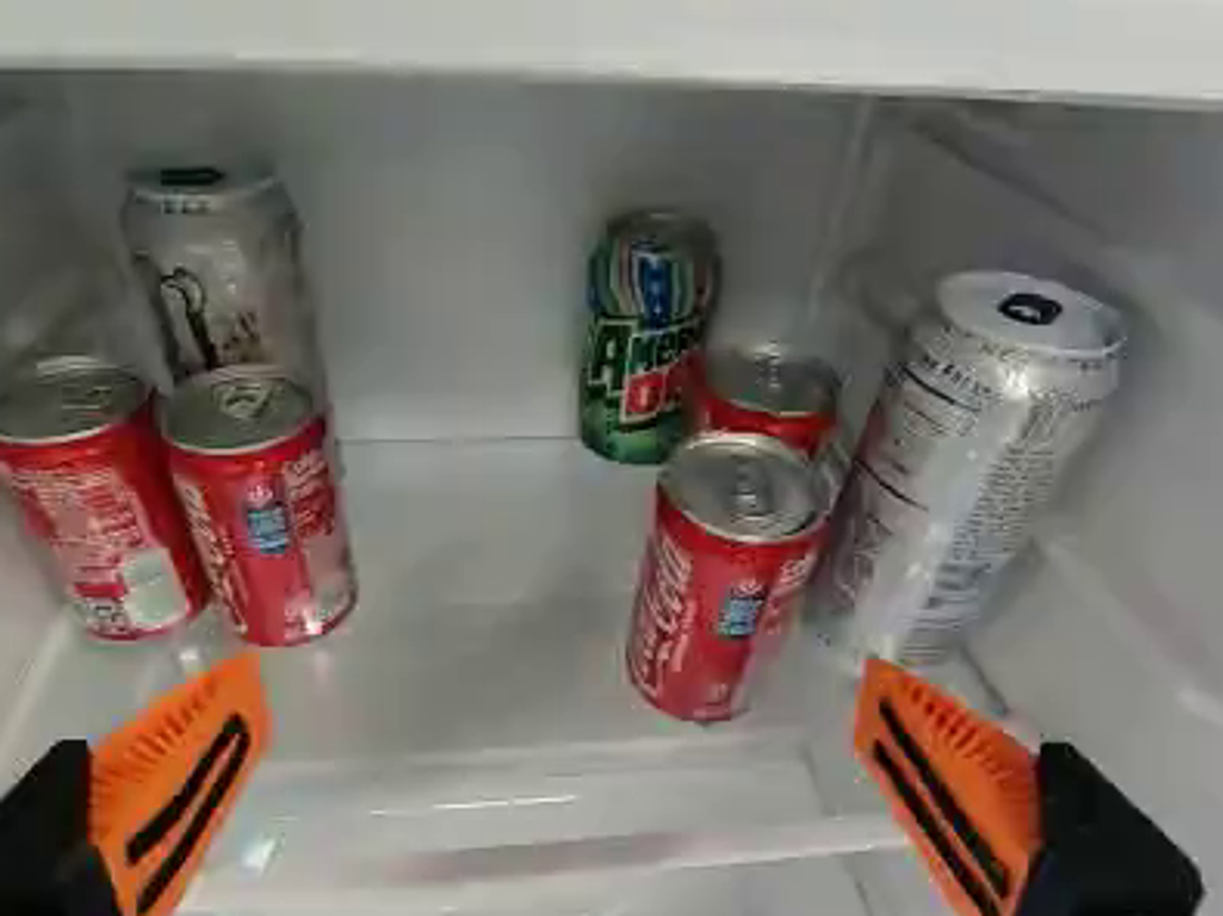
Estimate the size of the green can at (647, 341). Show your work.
Real size ≈ 13.0 cm
Edges: (639, 465), (657, 209)
Size in the image = √((657 - 639)² + (465 - 209)²) = 257 px
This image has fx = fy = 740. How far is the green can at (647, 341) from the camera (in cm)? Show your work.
Distance from the camera = focal length · real size / size in the image = 740 · 13.0 / 257 = 37.4 cm
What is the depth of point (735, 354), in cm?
30.7
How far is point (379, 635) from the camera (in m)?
0.332
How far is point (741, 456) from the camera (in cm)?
25.2
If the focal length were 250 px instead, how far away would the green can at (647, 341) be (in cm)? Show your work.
Distance from the camera = focal length · real size / size in the image = 250 · 13.0 / 257 = 12.6 cm
